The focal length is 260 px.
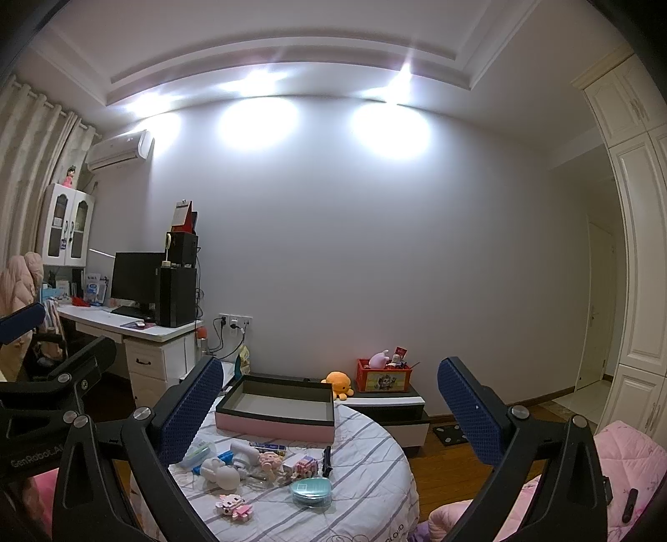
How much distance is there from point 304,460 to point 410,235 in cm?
162.9

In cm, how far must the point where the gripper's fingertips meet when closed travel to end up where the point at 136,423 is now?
9.7

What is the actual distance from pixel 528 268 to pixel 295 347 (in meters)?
2.071

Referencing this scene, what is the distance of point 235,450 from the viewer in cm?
39.1

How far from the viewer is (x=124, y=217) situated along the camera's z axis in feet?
5.497

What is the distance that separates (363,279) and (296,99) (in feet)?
5.195

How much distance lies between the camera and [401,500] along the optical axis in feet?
1.056

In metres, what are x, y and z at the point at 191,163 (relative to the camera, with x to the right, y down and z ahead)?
(-1.101, -0.982, 1.687)

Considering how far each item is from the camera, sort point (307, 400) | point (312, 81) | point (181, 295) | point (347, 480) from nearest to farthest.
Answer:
point (347, 480)
point (307, 400)
point (181, 295)
point (312, 81)

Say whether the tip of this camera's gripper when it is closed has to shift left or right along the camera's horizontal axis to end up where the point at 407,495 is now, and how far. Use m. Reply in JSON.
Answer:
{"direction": "right", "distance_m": 0.146}

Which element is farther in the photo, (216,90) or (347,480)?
(216,90)

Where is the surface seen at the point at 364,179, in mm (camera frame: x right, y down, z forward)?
(257, -764, 1722)

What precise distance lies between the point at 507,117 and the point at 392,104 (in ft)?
3.566

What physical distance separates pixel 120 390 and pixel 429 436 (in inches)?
100.58

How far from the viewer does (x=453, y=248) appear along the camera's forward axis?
5.713 ft

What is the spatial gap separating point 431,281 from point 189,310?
1680 millimetres

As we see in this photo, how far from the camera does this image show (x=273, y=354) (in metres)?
1.704

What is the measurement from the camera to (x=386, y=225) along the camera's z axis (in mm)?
1726

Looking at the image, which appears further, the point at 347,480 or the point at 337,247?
the point at 337,247

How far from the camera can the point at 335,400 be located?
1.381m

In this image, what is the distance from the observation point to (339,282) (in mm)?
1715

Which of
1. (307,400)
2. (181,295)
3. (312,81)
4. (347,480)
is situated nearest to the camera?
(347,480)

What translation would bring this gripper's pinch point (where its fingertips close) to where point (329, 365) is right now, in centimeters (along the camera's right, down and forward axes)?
(0.8, 51.0, 158.6)

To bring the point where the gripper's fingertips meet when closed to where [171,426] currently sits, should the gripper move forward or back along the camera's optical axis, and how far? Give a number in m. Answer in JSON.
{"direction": "back", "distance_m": 0.064}

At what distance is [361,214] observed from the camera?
5.645 ft

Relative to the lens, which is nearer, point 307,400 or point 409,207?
point 307,400

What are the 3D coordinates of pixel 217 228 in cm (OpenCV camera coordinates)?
(-79.2, -41.1, 169.0)
